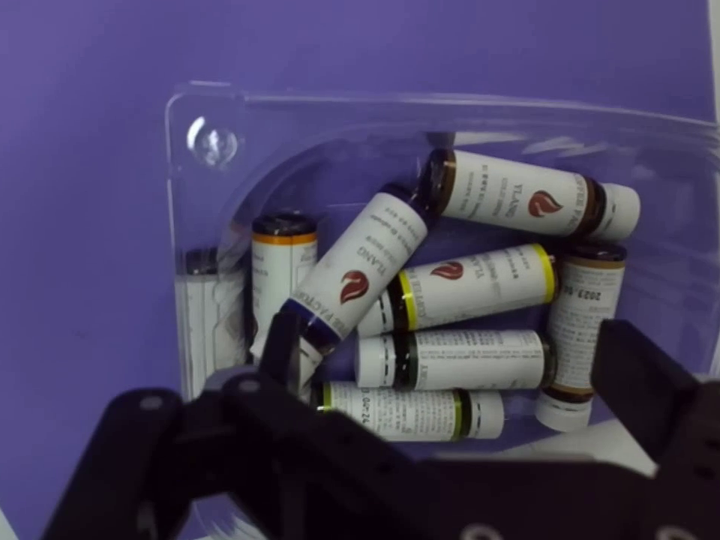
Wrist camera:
**Question:** please estimate depth for the dark-banded bottle at pixel 475,361
**Answer:** 21.1 cm

**Question:** What's the distance from my viewpoint to the yellow-banded bottle at pixel 475,286?
**Answer:** 20.2 cm

**Question:** In this image, is pixel 298,511 over 20 cm away from the camera? Reply YES or NO.
**Answer:** NO

**Question:** Which has the lower depth value, pixel 242,142 or pixel 532,439?
**Answer:** pixel 242,142

**Question:** depth of pixel 496,48
**Answer:** 20.2 cm

**Question:** Does pixel 568,300 lie farther from the camera than pixel 484,467? Reply YES or NO.
**Answer:** YES

**Question:** distance from camera to pixel 522,286?
**Answer:** 20.3 cm

